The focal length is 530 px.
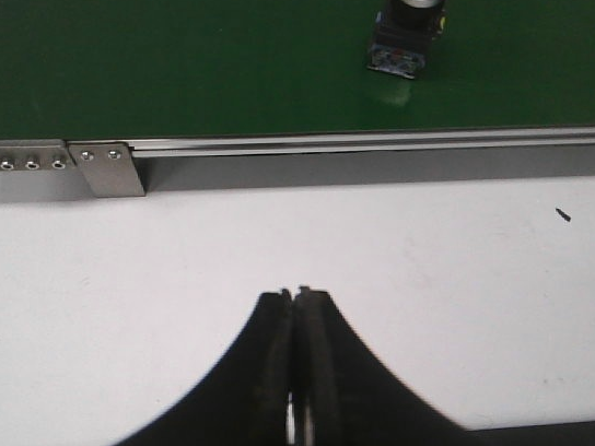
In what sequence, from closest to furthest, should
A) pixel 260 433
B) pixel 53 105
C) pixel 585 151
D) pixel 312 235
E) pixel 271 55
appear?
pixel 260 433 → pixel 53 105 → pixel 271 55 → pixel 312 235 → pixel 585 151

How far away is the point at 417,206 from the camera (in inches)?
15.21

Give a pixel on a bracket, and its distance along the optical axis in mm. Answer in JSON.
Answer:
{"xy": [108, 171], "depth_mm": 336}

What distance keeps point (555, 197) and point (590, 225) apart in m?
0.030

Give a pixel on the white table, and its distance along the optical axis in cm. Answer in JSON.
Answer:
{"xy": [106, 283], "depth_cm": 34.7}

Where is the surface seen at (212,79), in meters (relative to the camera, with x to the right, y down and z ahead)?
(-0.053, -0.090, 0.334)

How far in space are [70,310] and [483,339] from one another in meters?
0.262

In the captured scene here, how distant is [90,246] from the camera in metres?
0.356

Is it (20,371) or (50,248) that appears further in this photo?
(50,248)

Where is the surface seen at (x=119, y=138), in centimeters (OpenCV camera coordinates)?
(-10.4, -5.0, 31.2)

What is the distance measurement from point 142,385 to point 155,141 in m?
0.145

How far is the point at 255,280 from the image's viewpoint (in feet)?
1.167

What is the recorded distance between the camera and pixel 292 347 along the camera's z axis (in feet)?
0.350

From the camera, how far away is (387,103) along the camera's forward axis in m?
0.337

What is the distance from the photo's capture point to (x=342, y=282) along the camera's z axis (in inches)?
14.16

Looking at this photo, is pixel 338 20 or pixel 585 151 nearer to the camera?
pixel 338 20

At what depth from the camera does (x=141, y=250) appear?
35.7 centimetres

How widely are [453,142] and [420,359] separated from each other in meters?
0.138

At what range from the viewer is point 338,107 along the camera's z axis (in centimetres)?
33.3
